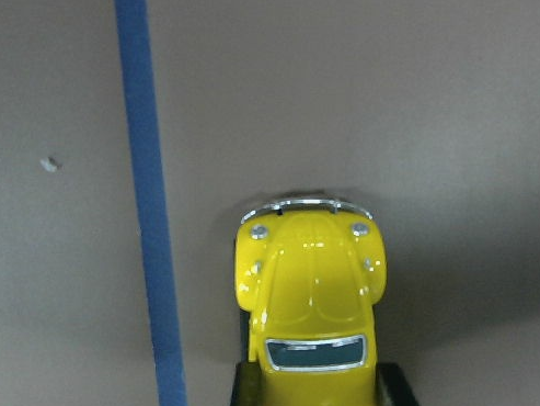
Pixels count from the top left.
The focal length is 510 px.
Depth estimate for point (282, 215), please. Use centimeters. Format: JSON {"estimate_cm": 15.5}
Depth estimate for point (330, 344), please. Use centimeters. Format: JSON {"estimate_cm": 14.2}
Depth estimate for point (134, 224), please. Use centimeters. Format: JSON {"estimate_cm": 17.1}
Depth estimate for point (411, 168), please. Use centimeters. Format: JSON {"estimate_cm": 17.1}
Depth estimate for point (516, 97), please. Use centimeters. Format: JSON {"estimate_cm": 16.9}
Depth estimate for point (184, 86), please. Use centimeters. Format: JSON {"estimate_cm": 16.5}
